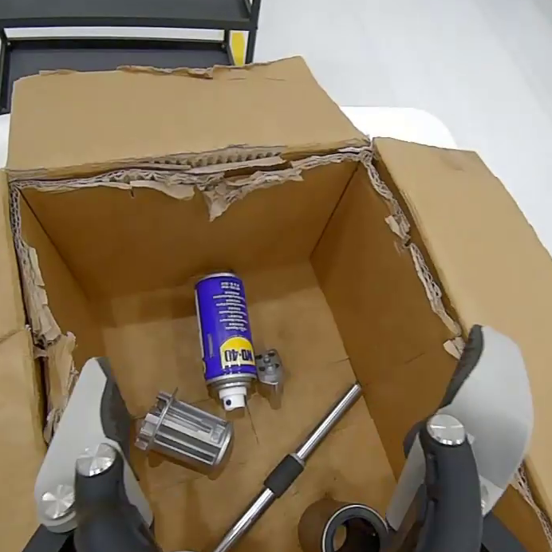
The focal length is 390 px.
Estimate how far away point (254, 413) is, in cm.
34.6
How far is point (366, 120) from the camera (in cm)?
50.4
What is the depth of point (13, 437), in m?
0.18
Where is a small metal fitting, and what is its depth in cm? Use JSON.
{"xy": [272, 368], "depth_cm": 34.3}
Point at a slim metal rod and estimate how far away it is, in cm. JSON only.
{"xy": [295, 467], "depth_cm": 31.8}
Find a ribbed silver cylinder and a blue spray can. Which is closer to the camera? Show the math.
Ribbed silver cylinder: at (184, 434), depth ≈ 28.3 cm
Blue spray can: at (226, 333), depth ≈ 32.3 cm
Depths: 28.3 < 32.3
Closer: ribbed silver cylinder
